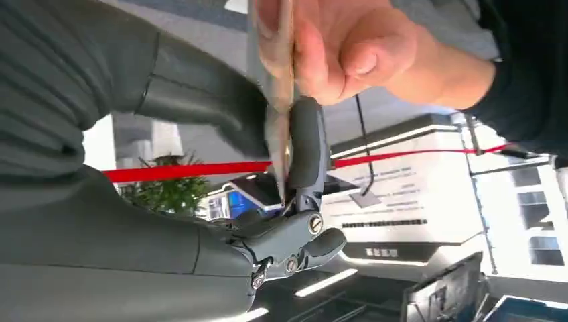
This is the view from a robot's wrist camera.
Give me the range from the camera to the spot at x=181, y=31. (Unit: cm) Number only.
164
